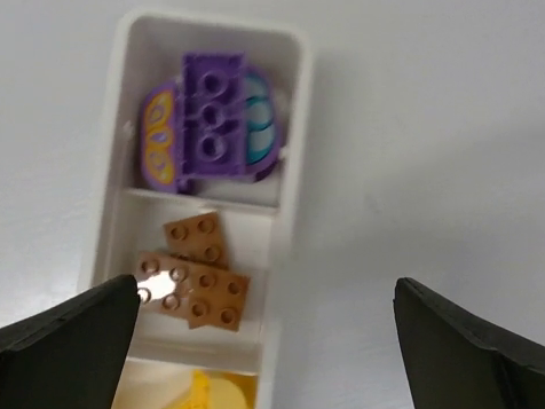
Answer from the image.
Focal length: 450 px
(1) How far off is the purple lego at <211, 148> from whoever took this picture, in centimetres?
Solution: 22.2 cm
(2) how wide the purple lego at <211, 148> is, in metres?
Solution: 0.031 m
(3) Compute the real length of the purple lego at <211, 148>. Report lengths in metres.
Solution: 0.061 m
